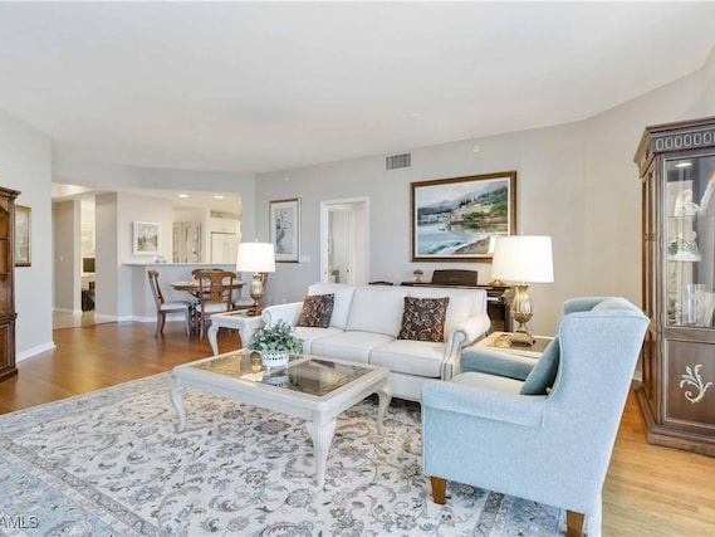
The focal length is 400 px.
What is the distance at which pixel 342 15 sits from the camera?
2456 mm

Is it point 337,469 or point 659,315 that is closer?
point 337,469

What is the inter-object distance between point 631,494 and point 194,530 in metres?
2.10

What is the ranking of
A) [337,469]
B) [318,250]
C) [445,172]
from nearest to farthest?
[337,469], [445,172], [318,250]

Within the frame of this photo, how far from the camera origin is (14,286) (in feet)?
13.2

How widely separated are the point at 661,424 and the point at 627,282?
177 centimetres

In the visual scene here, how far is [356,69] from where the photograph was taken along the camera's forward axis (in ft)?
10.4

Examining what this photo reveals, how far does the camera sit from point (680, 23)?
102 inches

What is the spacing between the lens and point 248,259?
401 centimetres

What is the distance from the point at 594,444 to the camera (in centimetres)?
156

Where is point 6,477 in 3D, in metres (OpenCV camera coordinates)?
(-1.85, 1.10, 2.07)

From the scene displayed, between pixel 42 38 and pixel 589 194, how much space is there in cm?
501

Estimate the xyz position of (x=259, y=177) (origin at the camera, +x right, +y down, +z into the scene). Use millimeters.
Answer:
(-1798, -1659, 7222)

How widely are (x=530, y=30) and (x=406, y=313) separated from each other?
7.39 ft

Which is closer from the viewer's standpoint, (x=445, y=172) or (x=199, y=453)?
(x=199, y=453)

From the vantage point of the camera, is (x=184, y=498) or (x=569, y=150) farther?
(x=569, y=150)

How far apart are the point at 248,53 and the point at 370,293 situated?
228cm

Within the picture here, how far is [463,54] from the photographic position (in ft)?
9.67

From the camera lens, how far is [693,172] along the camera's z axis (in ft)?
8.35

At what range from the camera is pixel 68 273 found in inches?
327

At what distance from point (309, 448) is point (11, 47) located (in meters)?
3.48

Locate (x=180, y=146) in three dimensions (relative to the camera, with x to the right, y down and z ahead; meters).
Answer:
(-2.44, -1.68, 5.41)

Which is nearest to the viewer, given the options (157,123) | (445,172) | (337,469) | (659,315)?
(337,469)
